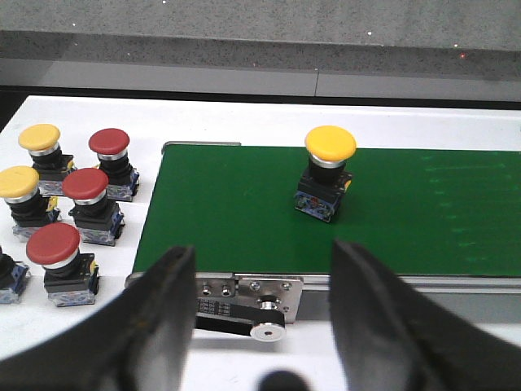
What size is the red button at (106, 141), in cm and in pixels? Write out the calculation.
Real span ≈ 3.7 cm
Edge pixels: (89, 141), (129, 141)
Span in the image = 129 − 89 = 40 px
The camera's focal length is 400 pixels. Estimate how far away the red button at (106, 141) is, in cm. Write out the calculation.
Distance = focal length × real span / span in the image = 400 × 3.7 / 40 = 37.0 cm
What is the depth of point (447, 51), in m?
0.521
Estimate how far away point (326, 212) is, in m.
0.329
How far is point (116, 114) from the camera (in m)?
0.550
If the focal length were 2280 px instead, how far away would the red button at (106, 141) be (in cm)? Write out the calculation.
Distance = focal length × real span / span in the image = 2280 × 3.7 / 40 = 210.9 cm
